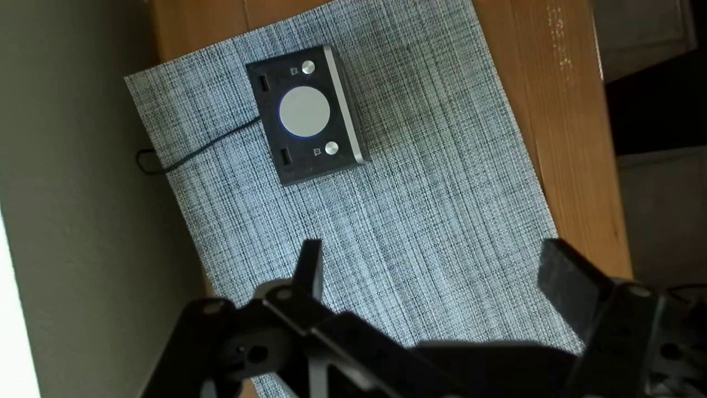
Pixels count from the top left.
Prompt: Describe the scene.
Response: A black box with a round light-grey disc and two silver knobs on top sits on a grey woven mat, with a thin dark cable running from it. The mat lies on a wooden table beside a plain wall. Dark gripper parts show along the bottom of the view.

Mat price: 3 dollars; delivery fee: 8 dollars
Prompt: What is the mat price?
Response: The mat price is 3 dollars.

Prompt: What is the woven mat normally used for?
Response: It is normally used to protect or decorate a table surface.

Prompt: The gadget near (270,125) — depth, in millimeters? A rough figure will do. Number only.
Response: 318

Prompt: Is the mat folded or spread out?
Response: The mat is spread out flat.

